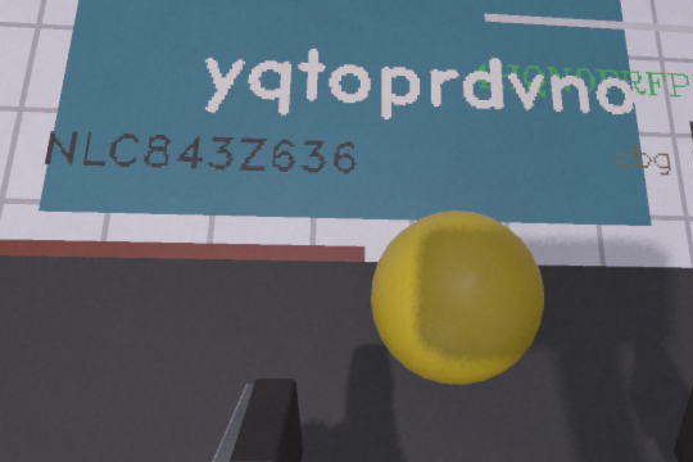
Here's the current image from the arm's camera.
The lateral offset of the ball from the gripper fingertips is 0.3 cm to the left.
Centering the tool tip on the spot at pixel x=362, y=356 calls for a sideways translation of 2.6 cm to the left.
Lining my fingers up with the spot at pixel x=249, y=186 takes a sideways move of 6.0 cm to the left.
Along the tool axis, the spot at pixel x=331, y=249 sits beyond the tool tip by 7.6 cm.
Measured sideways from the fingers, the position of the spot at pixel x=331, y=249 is 3.6 cm to the left.
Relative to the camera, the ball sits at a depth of 13.0 cm.
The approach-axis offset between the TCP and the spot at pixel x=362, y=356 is 5.6 cm.
